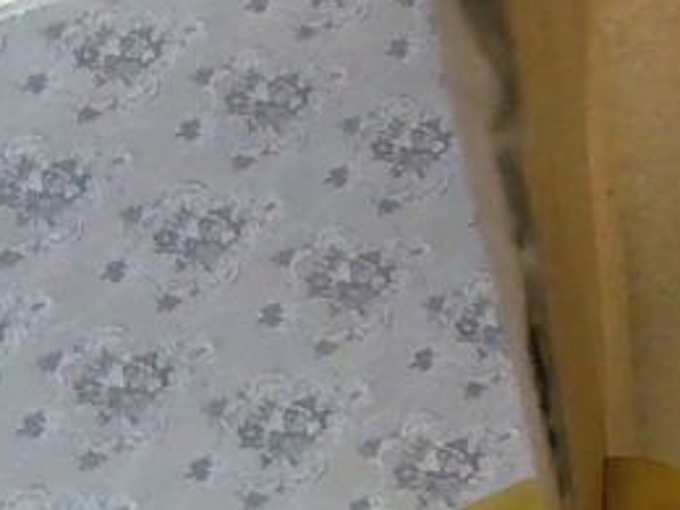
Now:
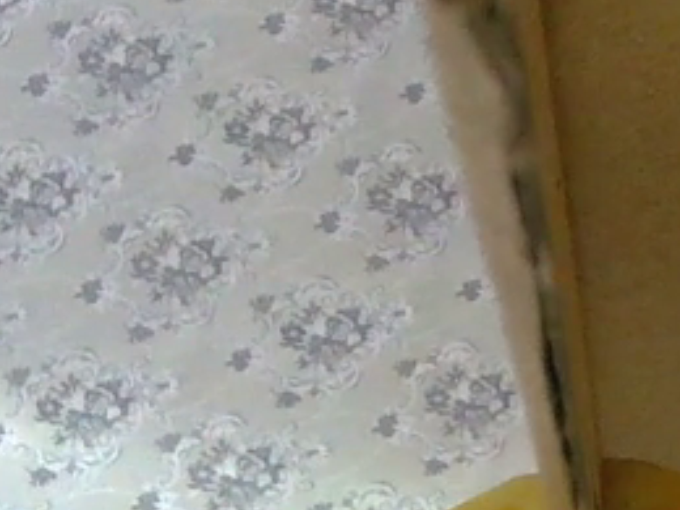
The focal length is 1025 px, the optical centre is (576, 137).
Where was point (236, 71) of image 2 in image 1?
[227, 47]
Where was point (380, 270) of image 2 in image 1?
[392, 213]
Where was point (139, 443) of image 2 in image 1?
[185, 411]
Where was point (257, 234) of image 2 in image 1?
[271, 195]
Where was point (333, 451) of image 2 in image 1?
[375, 389]
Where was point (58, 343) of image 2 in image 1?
[88, 324]
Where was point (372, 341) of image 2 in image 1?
[397, 281]
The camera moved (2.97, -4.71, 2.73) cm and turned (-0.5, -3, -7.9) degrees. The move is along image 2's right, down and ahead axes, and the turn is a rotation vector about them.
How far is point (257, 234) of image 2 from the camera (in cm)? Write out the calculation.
In image 1: (271, 195)
Lens distortion: small
With the camera's turn undone = (271, 195) rotated by (0.5, 3, 7.9) degrees = (324, 147)
Shift in y = 147 - 234 = -87 px
Pixels from centre = 147 - 137 = 10 px
Depth = (focal length * move down - pixels from centre * move ahead) / shift = (1025 * (-4.71) - 10 * 2.73) / (-87) = (-4827.75 - 27.3) / (-87) = -4855.05 / (-87) = 55.8 cm
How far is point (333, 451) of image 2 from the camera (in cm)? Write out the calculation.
In image 1: (375, 389)
Lens distortion: small
With the camera's turn undone = (375, 389) rotated by (0.5, 3, 7.9) degrees = (399, 351)
Shift in y = 351 - 451 = -100 px
Pixels from centre = 351 - 137 = 214 px
Depth = (focal length * move down - pixels from centre * move ahead) / shift = (1025 * (-4.71) - 214 * 2.73) / (-100) = (-4827.75 - 584.22) / (-100) = -5411.97 / (-100) = 54.1 cm
